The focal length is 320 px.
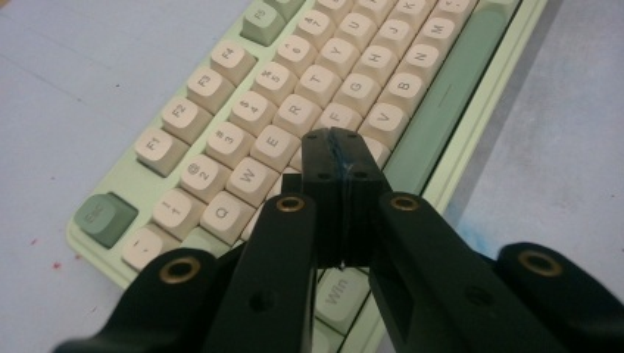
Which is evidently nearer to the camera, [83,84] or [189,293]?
[189,293]

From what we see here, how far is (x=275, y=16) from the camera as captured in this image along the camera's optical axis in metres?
0.165

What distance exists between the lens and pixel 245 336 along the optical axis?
46mm

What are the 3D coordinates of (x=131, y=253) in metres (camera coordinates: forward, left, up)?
(0.126, 0.072, -0.031)

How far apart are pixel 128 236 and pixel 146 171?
0.031 m

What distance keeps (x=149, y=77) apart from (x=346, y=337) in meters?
0.202

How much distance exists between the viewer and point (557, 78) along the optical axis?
0.166 meters

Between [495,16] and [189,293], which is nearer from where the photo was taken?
[189,293]

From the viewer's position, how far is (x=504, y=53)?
0.153m

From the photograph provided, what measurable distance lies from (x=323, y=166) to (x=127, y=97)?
18.1cm

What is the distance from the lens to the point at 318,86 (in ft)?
0.492

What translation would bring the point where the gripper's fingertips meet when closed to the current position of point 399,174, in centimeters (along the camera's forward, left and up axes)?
(2.2, -3.1, -0.4)

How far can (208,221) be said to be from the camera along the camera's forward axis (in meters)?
0.130

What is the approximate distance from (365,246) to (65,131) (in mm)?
218

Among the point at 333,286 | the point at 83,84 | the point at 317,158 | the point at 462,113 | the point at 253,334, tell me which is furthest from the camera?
the point at 83,84

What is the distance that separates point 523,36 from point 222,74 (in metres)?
0.150

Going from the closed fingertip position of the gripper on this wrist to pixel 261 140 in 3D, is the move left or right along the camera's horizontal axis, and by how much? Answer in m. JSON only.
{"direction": "left", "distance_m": 0.027}

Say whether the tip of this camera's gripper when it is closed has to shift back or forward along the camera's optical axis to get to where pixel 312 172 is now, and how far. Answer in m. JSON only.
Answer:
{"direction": "back", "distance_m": 0.020}

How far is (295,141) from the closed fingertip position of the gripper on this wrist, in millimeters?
39

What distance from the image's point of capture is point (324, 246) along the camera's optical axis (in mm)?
86

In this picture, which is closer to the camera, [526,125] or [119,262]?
[119,262]

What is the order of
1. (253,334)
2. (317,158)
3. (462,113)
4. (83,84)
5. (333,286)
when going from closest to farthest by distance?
(253,334) < (317,158) < (333,286) < (462,113) < (83,84)

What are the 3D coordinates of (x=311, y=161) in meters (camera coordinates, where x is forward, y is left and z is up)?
(0.094, 0.000, 0.005)

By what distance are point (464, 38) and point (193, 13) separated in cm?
18.8

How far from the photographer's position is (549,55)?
17.2cm

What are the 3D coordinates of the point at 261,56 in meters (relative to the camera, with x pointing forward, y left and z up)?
(0.166, 0.027, 0.063)

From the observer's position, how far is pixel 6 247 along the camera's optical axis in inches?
7.02
